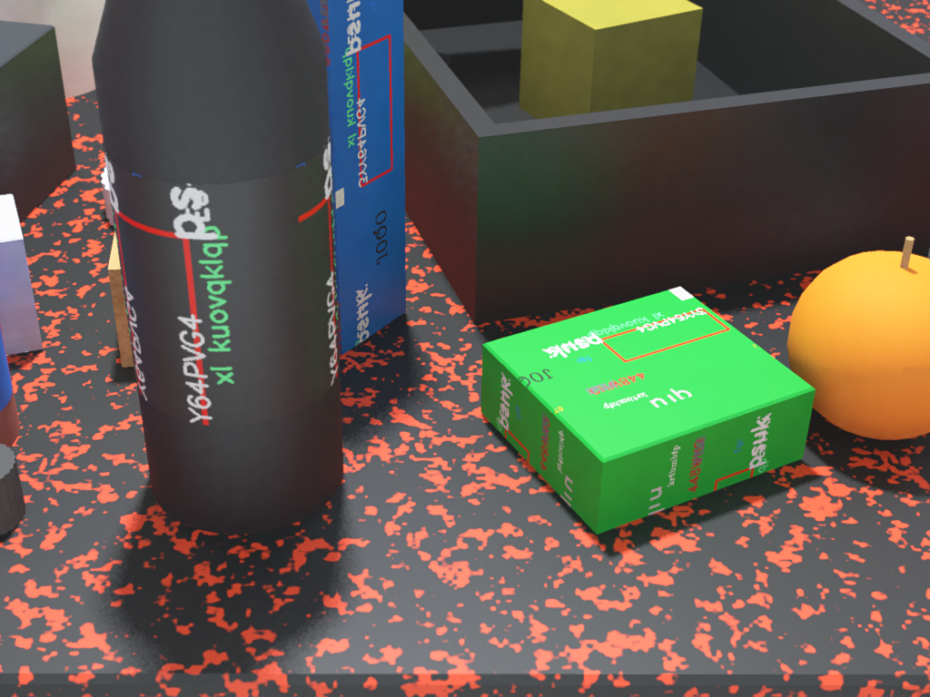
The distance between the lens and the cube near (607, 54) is 604mm.
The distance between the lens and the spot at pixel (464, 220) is 499mm.
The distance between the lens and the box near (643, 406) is 417mm.
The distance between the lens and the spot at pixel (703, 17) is 709mm.
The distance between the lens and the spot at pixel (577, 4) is 621mm.
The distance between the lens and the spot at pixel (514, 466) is 437mm.
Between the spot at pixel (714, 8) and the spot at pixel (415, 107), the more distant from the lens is the spot at pixel (714, 8).
